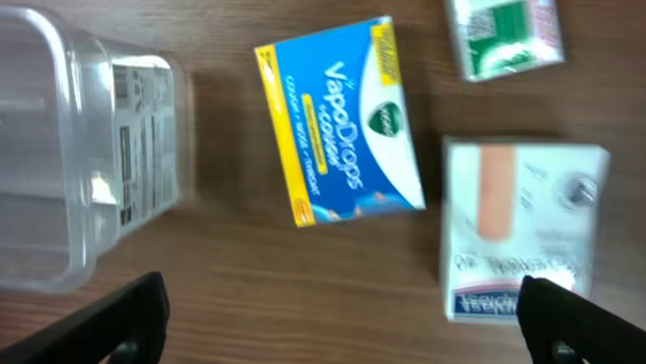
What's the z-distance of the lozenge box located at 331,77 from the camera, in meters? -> around 0.212 m
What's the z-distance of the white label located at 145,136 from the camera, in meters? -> around 0.214 m
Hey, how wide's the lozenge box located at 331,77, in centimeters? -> around 7.7 cm
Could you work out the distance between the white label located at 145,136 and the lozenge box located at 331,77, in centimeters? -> around 11.3 cm
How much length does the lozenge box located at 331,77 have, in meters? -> around 0.109 m
